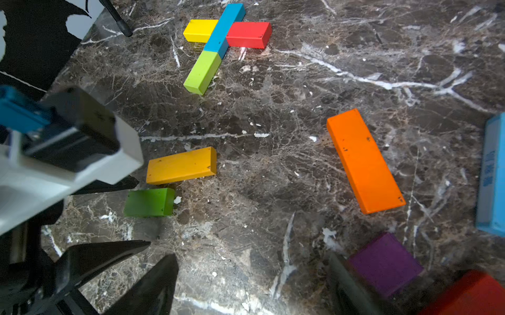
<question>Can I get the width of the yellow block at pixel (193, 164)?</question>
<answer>3 cm wide.</answer>
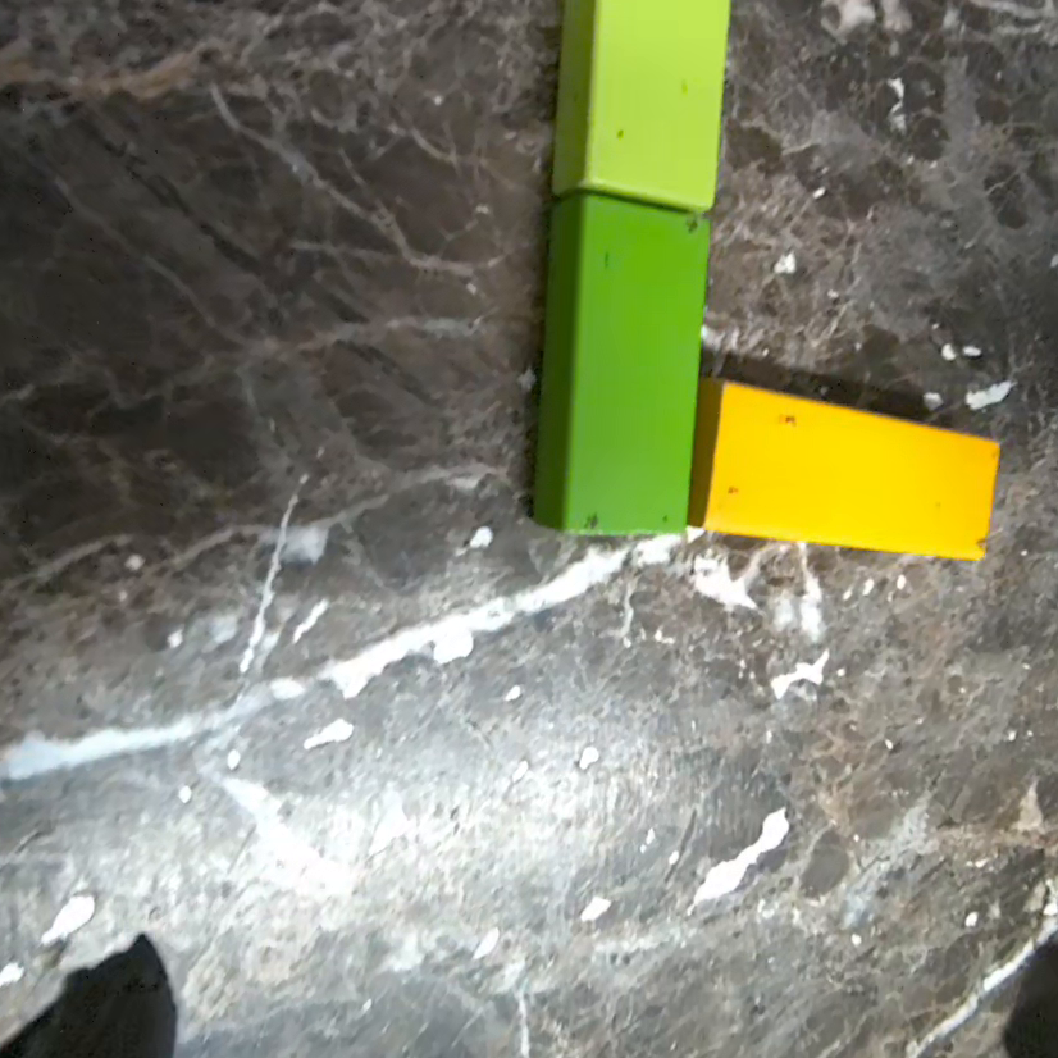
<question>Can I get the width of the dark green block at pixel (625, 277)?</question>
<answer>3 cm wide.</answer>
